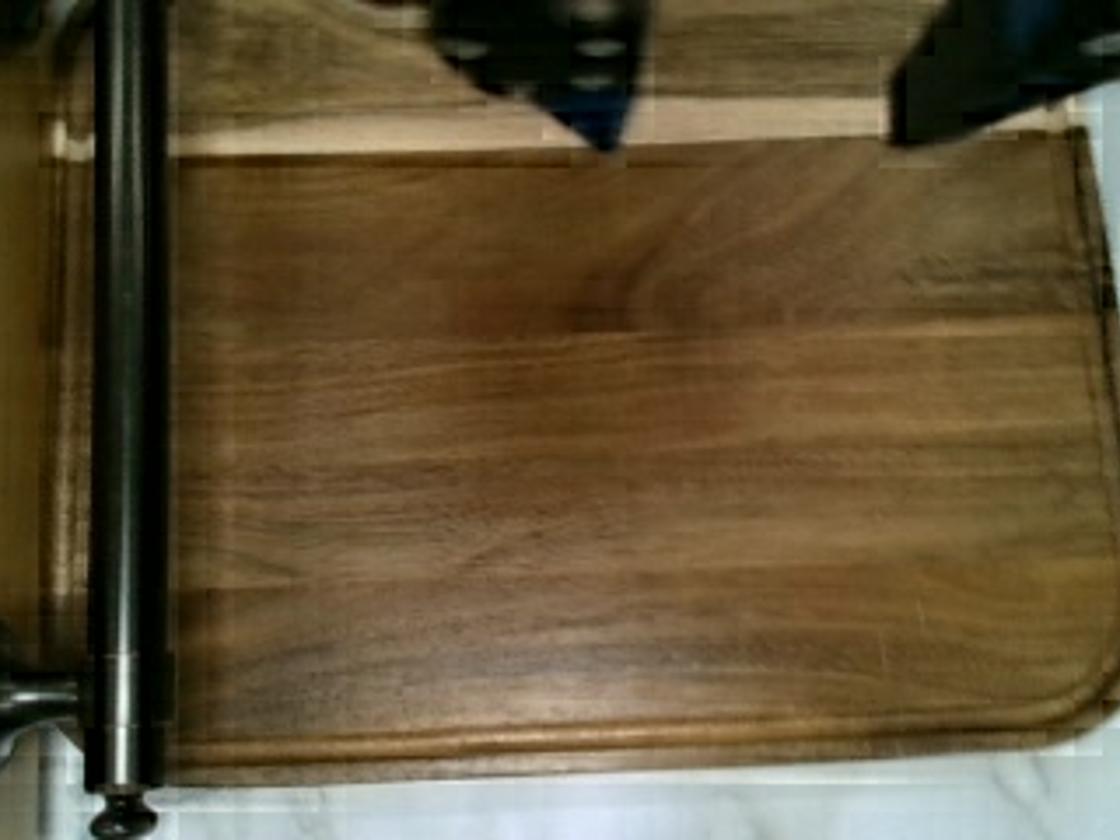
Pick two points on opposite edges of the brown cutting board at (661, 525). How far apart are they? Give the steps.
Physical size ≈ 22.0 cm
Endpoints: (651, 152), (669, 764)
Size in pixels = sqrt((669 - 651)^2 + (764 - 152)^2) = 612 px
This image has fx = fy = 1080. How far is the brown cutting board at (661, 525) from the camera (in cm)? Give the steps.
Depth = focal length * physical size / size in pixels = 1080 * 22.0 / 612 = 38.8 cm
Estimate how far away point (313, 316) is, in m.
0.39
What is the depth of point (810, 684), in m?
0.37
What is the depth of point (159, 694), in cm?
29.6
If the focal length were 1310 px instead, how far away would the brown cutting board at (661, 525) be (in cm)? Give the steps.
Depth = focal length * physical size / size in pixels = 1310 * 22.0 / 612 = 47.1 cm
